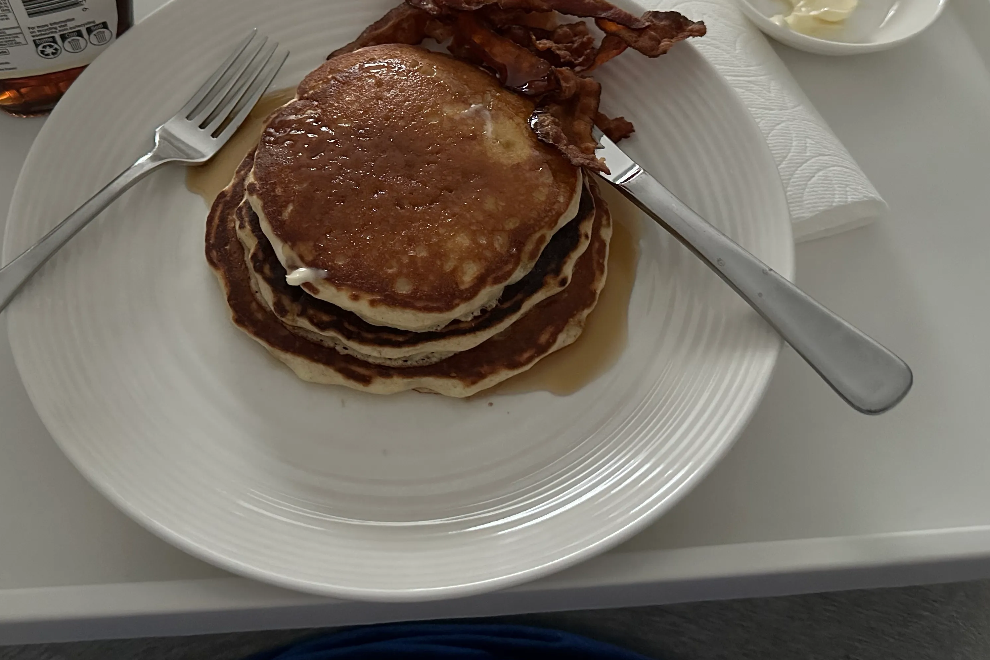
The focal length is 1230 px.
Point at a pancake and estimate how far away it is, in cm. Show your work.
Pixel: (404, 378)
Opposite edges: (228, 306), (577, 334)
Apparent size = sqrt((577 - 228)^2 + (334 - 306)^2) = 350 px
Real size ≈ 12.2 cm
Depth = focal length * real size / apparent size = 1230 * 12.2 / 350 = 42.9 cm
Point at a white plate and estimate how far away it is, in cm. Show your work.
Pixel: (347, 446)
Opposite edges: (6, 254), (758, 393)
Apparent size = sqrt((758 - 6)^2 + (393 - 254)^2) = 765 px
Real size ≈ 25.7 cm
Depth = focal length * real size / apparent size = 1230 * 25.7 / 765 = 41.3 cm
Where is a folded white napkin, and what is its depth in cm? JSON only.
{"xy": [774, 110], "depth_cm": 49.2}
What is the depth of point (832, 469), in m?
0.424
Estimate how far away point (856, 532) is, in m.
0.411
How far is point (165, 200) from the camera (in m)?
0.464
